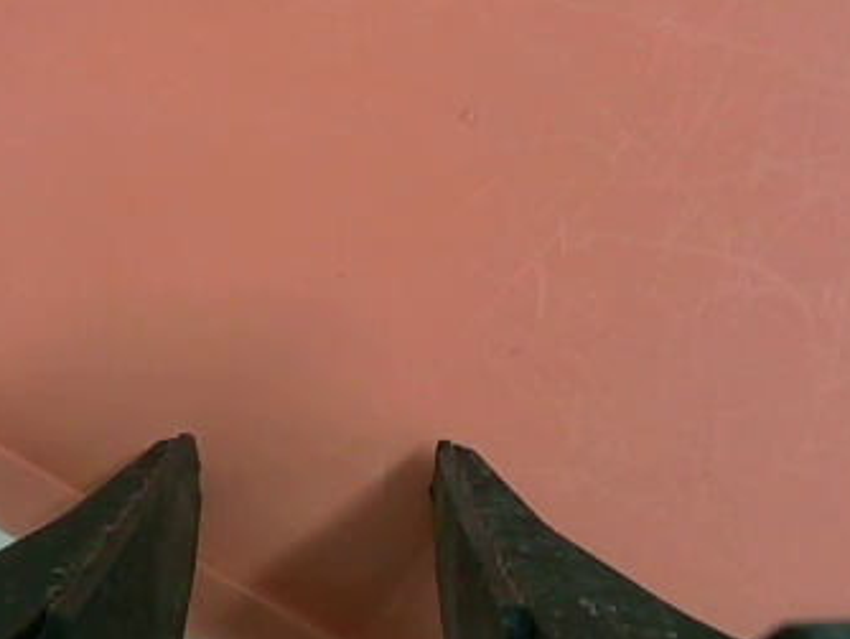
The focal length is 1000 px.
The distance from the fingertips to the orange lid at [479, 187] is 5 cm.
